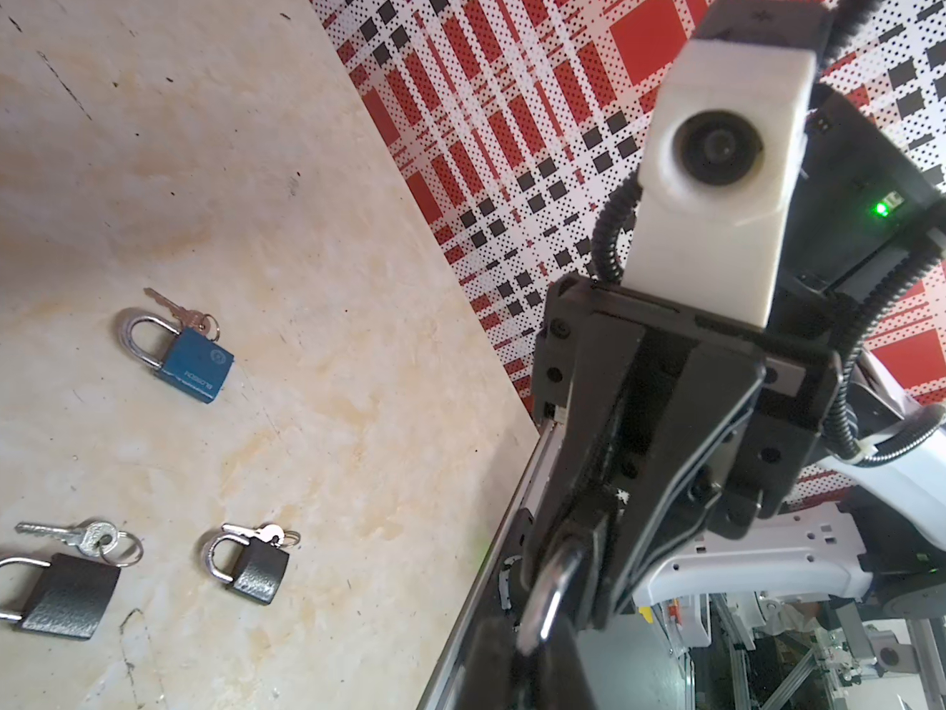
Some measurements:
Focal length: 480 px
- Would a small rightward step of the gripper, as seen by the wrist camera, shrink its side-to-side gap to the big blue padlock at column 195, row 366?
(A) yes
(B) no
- (B)
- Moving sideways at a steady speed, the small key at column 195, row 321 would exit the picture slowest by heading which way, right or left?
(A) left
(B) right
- (B)
